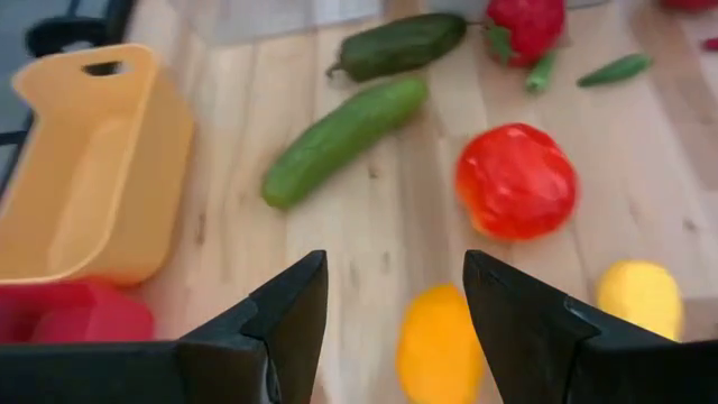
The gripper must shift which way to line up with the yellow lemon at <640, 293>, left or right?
right
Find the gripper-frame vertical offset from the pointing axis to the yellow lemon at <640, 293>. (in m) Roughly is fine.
0.06 down
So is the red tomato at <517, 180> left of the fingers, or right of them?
right
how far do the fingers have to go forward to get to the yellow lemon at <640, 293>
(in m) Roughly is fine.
0.08
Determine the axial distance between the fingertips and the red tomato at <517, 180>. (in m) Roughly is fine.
0.12
